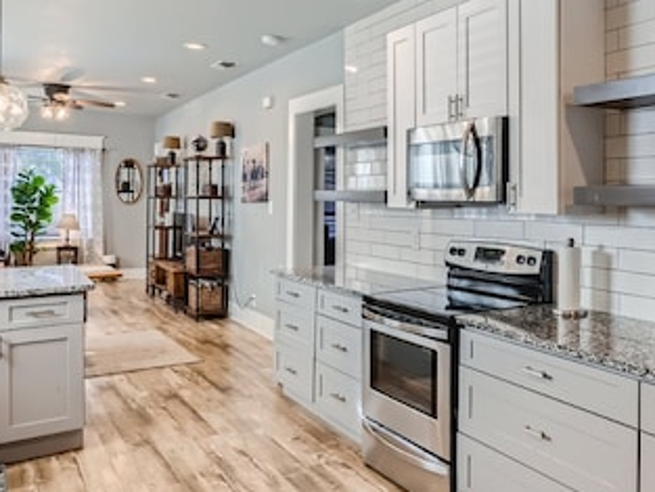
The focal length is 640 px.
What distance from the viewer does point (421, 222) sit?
3.83 metres

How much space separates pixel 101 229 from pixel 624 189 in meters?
9.74

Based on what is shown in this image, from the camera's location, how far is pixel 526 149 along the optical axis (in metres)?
2.60

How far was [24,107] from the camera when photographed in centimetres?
452

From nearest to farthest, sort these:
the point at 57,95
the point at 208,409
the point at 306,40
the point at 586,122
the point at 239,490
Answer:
the point at 586,122
the point at 239,490
the point at 208,409
the point at 306,40
the point at 57,95

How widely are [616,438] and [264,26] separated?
3.79 metres

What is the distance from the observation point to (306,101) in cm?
531

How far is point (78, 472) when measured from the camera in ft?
11.5

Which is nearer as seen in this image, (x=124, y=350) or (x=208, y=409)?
(x=208, y=409)

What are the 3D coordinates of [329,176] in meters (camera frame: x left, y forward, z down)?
(-0.05, 5.81, -0.63)

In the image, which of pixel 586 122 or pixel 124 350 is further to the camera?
pixel 124 350

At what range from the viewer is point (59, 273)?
4.18 m

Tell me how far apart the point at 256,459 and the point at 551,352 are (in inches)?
74.8

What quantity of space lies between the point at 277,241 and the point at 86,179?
18.6 feet

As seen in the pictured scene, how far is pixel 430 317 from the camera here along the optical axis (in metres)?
2.73

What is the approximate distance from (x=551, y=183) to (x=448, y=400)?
3.25ft

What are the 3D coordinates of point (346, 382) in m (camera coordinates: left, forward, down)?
(-0.12, 3.56, 0.73)

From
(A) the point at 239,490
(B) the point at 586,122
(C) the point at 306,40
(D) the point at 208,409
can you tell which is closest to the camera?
(B) the point at 586,122

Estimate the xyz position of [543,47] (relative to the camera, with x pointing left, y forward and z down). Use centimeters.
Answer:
(-88, 246, -81)

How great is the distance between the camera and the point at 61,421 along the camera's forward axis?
3683mm

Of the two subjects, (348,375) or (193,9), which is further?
(193,9)

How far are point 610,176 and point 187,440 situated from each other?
8.80 ft

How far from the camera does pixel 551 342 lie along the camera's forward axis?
2.14m
